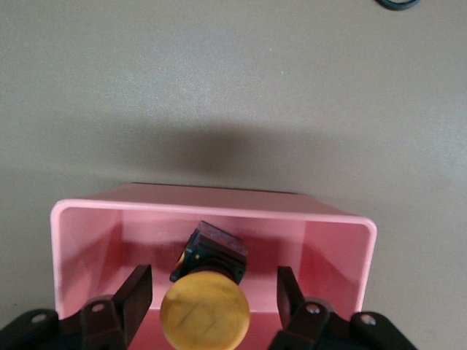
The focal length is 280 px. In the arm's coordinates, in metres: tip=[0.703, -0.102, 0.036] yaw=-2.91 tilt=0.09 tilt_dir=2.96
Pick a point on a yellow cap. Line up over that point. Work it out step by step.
Yellow cap: pixel (206, 316)
Spot straight below the gripper: (216, 278)
Offset right in the picture: about -0.005 m
Offset up in the picture: about 0.009 m, after correcting for the viewing angle (in raw pixels, the point is below the landing spot)
Picture right, in the arm's axes = (cos(yaw), sin(yaw)) = (cos(-2.91), sin(-2.91)) = (-0.973, -0.230)
Picture up, in the arm's axes = (-sin(yaw), cos(yaw)) = (0.230, -0.973)
Move = offset right * picture right + offset up * picture up = -0.005 * (-0.973, -0.230) + 0.009 * (0.230, -0.973) = (0.007, -0.008) m
Goal = tip + move = (0.703, -0.102) + (0.007, -0.008) = (0.710, -0.110) m
Distance to move = sqrt(0.007^2 + (-0.008)^2) = 0.011 m
Lined up before moving (within 0.02 m)? 0.011 < 0.02, so yes
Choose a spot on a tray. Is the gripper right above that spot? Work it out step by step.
Tray: pixel (81, 240)
Spot straight below the gripper: (216, 278)
Offset right in the picture: about -0.064 m
Offset up in the picture: about 0.034 m
Picture right, in the arm's axes = (cos(yaw), sin(yaw)) = (cos(-2.91), sin(-2.91)) = (-0.973, -0.230)
Picture up, in the arm's axes = (-sin(yaw), cos(yaw)) = (0.230, -0.973)
Move = offset right * picture right + offset up * picture up = -0.064 * (-0.973, -0.230) + 0.034 * (0.230, -0.973) = (0.070, -0.018) m
Goal = tip + move = (0.703, -0.102) + (0.070, -0.018) = (0.773, -0.120) m
Distance to move = sqrt(0.070^2 + (-0.018)^2) = 0.072 m
Lined up (within 0.02 m)? 0.072 >= 0.02, so no
